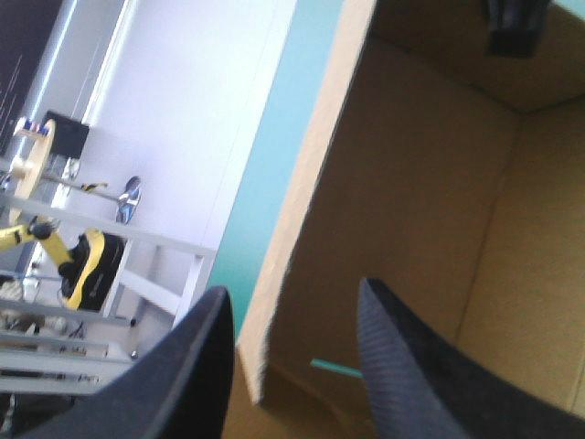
Not the pixel distance, the real one: how far is the point at (92, 70) from the point at (95, 402) in m? Just the number. 5.21
Guess how far the point at (105, 80) is from the lens. In m, please. Just the number. 4.78
Under 6.4 m from the camera, the point at (92, 70)? yes
Depth estimate for the point at (422, 366), please. In m, please. Just the number. 0.08
